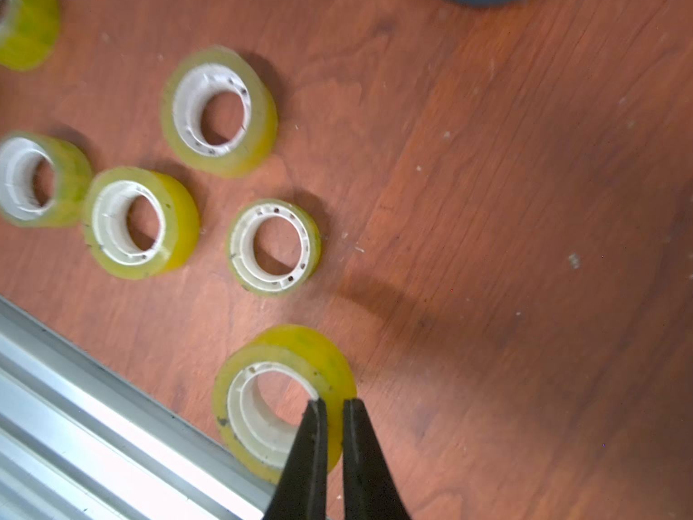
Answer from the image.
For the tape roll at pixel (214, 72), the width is 0.047 meters.
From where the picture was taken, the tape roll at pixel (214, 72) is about 0.132 meters away.
